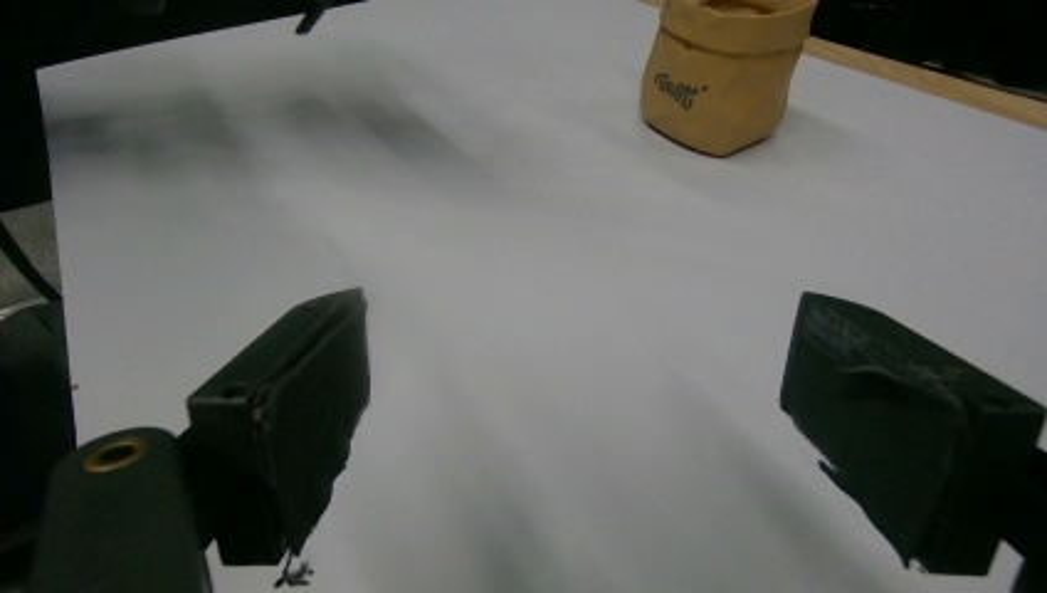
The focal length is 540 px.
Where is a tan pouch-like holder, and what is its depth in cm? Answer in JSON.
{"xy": [729, 43], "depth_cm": 26.7}
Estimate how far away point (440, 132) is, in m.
0.345
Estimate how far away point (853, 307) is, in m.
0.084
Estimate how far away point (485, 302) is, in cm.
23.2
